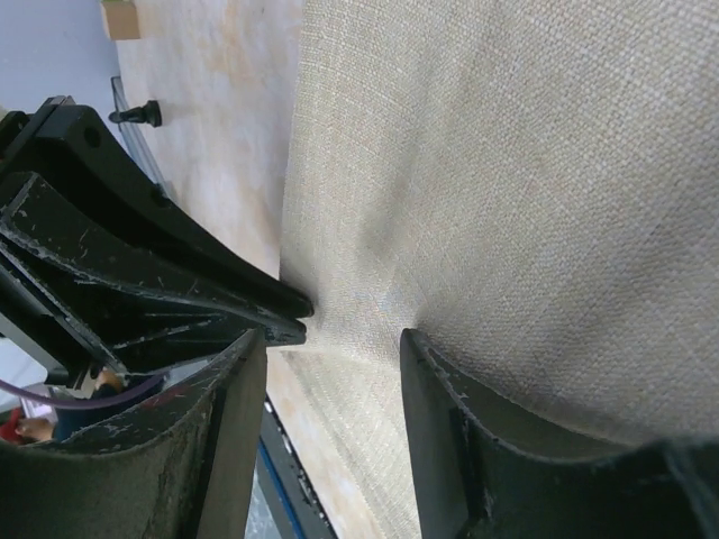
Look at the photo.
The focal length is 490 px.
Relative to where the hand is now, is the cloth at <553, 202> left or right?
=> right
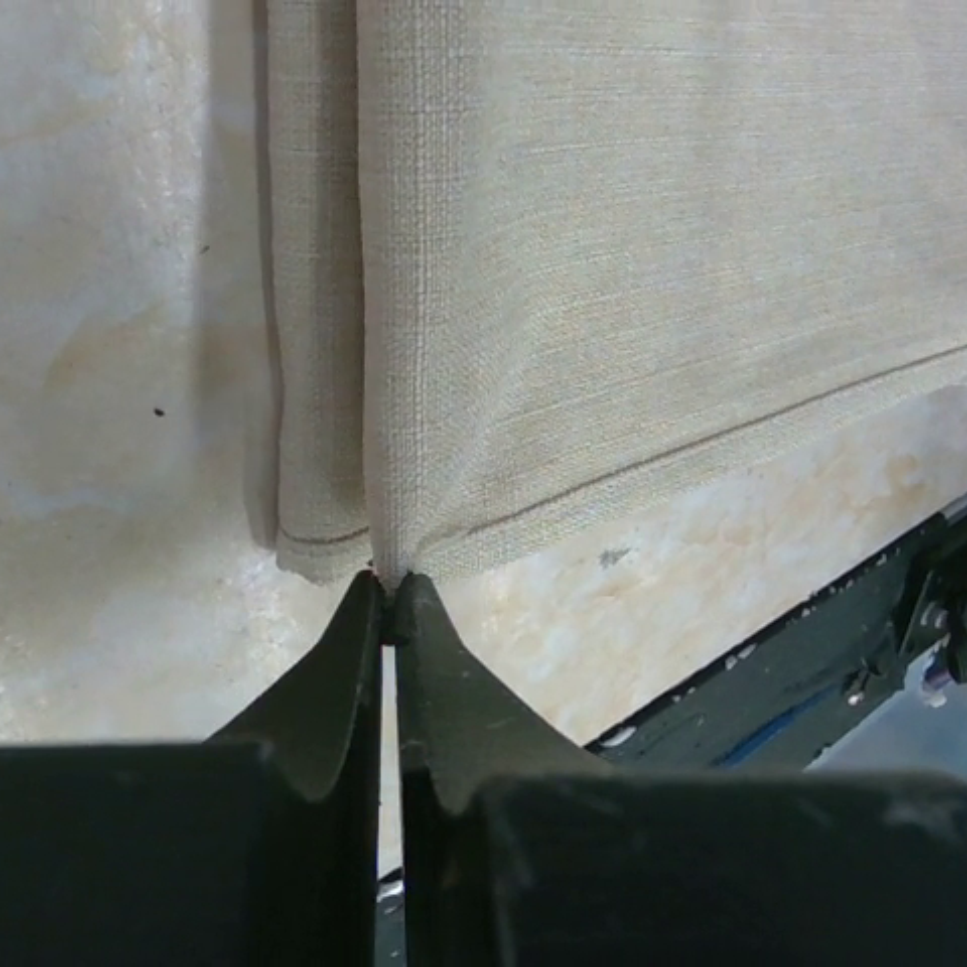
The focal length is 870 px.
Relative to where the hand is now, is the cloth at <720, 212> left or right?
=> right
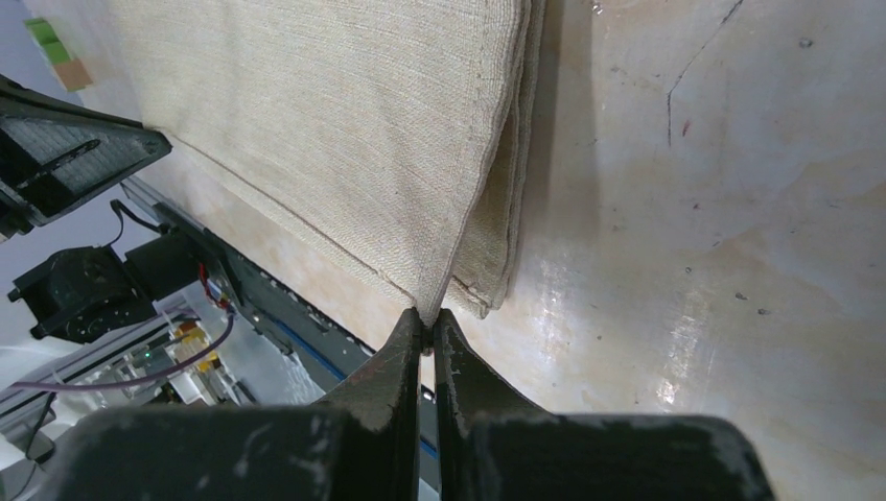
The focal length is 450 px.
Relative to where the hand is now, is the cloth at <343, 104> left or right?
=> left
